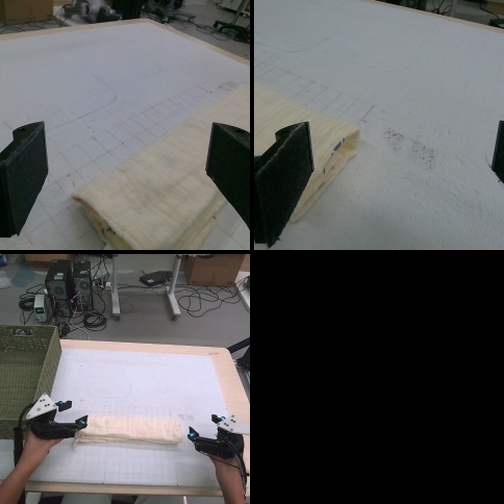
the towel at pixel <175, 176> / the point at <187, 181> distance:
10 mm
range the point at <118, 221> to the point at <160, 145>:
87 mm
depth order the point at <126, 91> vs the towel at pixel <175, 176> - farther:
The point at <126, 91>
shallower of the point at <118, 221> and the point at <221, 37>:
The point at <118, 221>
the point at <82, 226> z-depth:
160 mm
